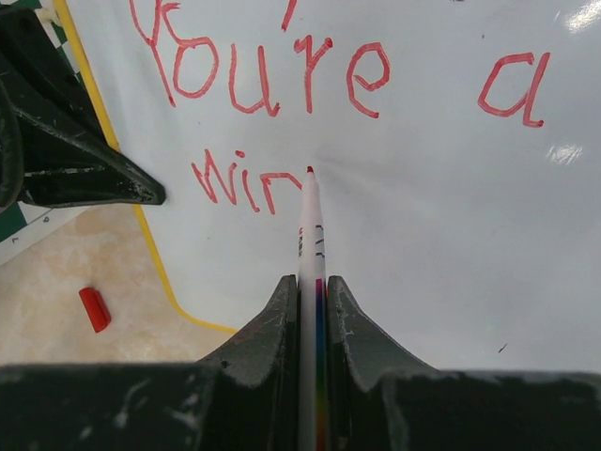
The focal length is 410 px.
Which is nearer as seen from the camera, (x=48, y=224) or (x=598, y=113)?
(x=598, y=113)

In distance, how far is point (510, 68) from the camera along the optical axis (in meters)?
0.15

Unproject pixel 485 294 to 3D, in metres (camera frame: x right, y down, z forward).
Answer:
(0.104, 0.039, 0.222)

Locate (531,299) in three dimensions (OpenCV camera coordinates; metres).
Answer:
(0.127, 0.040, 0.213)

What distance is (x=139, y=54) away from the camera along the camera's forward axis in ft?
0.64

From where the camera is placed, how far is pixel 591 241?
18.1cm

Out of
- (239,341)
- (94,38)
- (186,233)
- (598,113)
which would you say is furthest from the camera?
(186,233)

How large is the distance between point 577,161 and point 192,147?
0.604ft

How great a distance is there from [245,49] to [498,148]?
117mm

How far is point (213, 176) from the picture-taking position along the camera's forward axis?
23.0 cm

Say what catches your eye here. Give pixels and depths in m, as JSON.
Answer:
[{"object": "whiteboard", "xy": [494, 235], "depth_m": 0.196}, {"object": "red marker", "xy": [310, 225], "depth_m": 0.165}]

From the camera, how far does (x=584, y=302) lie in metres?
0.20

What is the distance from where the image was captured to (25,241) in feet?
1.35

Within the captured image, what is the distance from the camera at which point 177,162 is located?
0.759ft

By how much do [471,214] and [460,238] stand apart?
0.02m

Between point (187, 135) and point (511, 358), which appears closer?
point (187, 135)

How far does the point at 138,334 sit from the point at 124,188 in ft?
0.59

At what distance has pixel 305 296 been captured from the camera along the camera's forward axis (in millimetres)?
120
